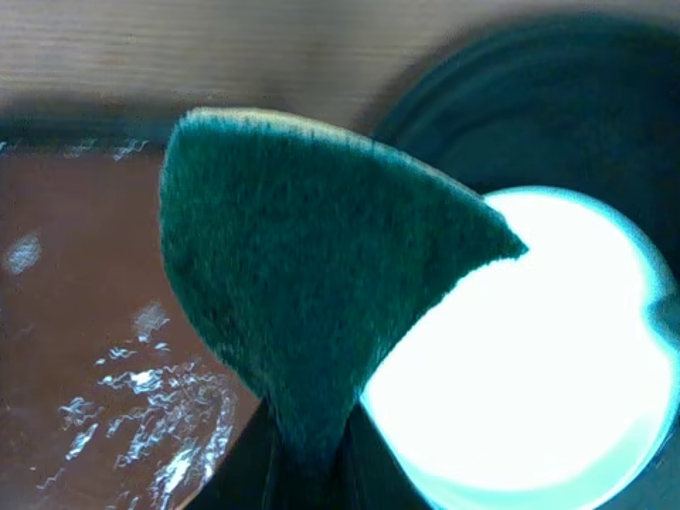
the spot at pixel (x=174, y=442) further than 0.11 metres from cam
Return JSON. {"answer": true}
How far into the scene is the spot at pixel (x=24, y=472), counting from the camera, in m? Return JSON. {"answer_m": 0.237}
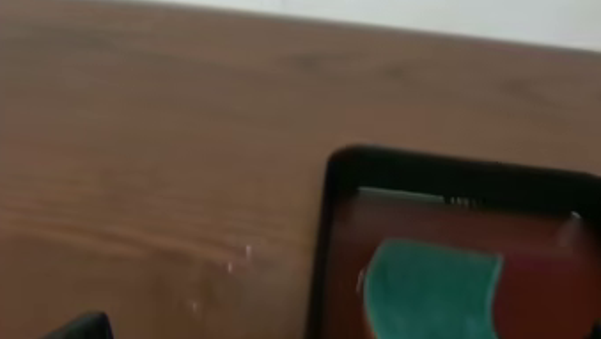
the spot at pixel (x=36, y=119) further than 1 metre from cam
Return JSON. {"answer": false}
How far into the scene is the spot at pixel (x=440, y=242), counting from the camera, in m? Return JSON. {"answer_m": 0.351}
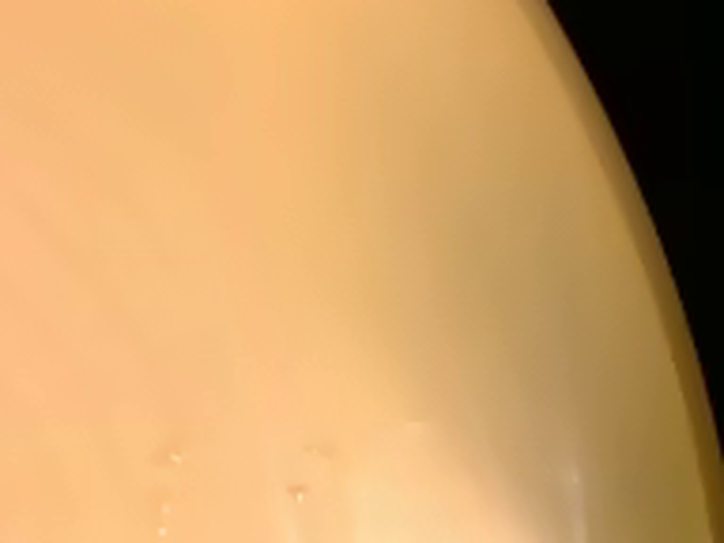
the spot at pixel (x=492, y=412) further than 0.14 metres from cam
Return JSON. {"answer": false}
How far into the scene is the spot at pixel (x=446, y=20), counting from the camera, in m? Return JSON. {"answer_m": 0.103}
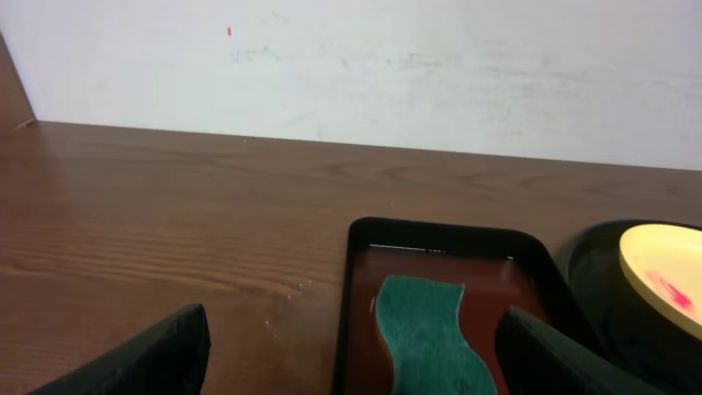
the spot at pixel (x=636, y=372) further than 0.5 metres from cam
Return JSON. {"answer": false}
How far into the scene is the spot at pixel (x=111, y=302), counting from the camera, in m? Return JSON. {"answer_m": 0.297}
